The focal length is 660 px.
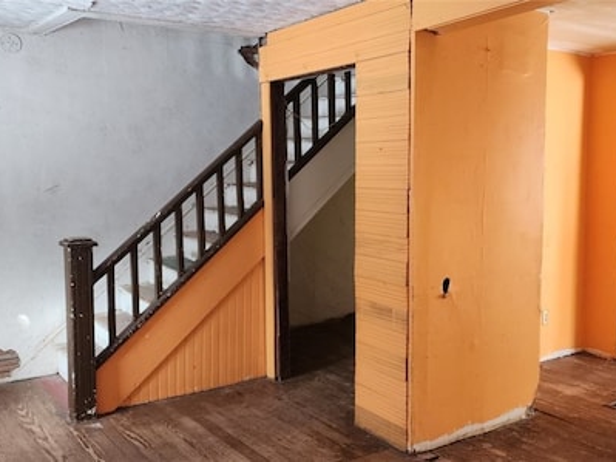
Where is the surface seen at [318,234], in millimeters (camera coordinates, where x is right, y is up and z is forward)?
(107, -30, 6416)

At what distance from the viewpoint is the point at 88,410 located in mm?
3985

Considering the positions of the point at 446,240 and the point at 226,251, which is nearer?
the point at 446,240

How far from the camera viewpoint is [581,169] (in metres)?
5.12

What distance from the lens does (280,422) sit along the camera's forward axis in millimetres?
3907

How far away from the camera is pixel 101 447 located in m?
3.59

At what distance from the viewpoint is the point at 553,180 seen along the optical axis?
495 centimetres

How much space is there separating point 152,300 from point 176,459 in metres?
1.31

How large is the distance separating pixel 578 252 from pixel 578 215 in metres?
0.30

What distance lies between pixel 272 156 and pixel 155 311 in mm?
1287

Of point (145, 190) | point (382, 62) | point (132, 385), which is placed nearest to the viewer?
point (382, 62)

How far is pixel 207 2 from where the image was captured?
3.73m

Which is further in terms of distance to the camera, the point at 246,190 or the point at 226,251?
the point at 246,190

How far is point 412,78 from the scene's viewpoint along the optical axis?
326cm

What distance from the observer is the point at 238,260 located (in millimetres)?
4563

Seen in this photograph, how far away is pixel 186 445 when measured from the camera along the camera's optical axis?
3.60 meters

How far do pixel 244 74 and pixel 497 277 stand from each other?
284 centimetres

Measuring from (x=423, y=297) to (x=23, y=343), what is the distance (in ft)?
9.69

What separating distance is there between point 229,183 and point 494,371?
2730 mm

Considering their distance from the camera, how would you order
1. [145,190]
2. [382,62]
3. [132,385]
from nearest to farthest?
[382,62] < [132,385] < [145,190]

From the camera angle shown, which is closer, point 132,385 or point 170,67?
point 132,385

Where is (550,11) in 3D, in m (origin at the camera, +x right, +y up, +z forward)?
(1.40, 1.26, 3.74)

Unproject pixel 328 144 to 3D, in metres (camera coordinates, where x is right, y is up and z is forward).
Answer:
(0.15, 0.64, 4.89)
